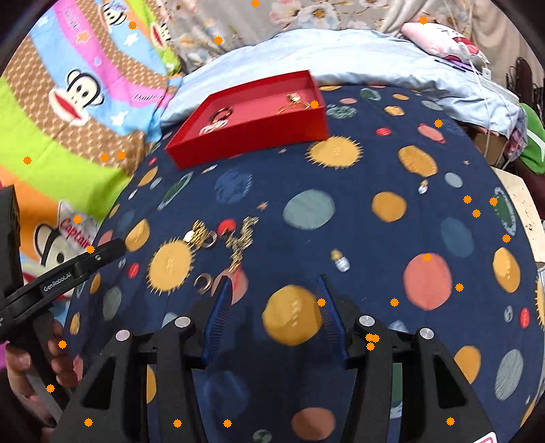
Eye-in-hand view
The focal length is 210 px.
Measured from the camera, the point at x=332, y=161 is 0.234 meters away.
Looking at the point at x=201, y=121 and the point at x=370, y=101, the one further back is the point at x=201, y=121.
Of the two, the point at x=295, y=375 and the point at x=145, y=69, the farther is the point at x=145, y=69.
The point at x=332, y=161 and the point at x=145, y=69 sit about 0.819 meters from each other.
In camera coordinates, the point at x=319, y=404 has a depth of 0.107 meters.
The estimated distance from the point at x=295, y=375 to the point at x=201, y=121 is 0.444 meters.
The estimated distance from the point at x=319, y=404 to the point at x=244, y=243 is 0.156 meters.
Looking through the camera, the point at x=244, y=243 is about 0.202 meters away.
